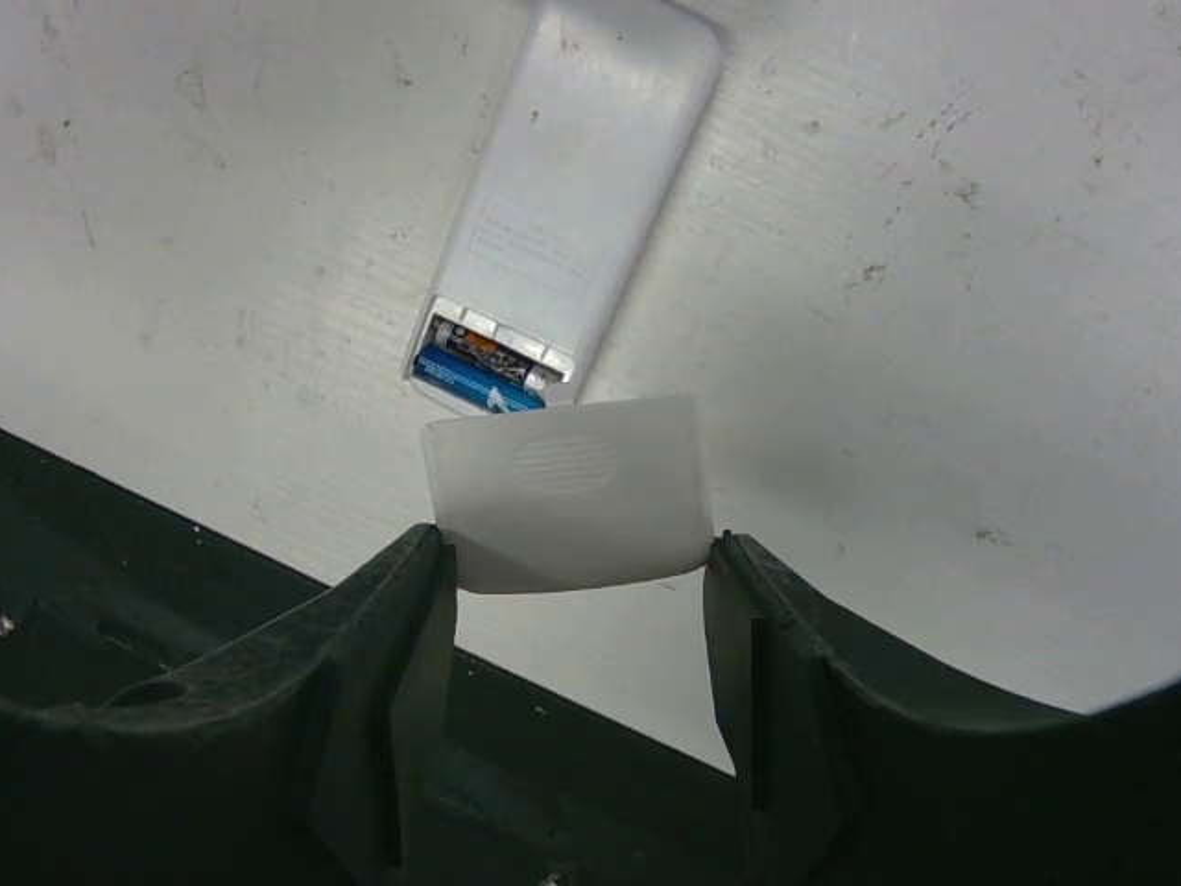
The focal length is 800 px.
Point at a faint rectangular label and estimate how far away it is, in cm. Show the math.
Location: (517, 240)
Opposite edges: (477, 221), (591, 274)
Apparent span = sqrt((591 - 477)^2 + (274 - 221)^2) = 126 px
Real span: about 3.7 cm
Distance = focal length * real span / apparent span = 800 * 3.7 / 126 = 23.5 cm
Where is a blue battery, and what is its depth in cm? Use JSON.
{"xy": [441, 368], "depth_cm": 25.3}
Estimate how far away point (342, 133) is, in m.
0.25
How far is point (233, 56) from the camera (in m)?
0.25
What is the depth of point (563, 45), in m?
0.22
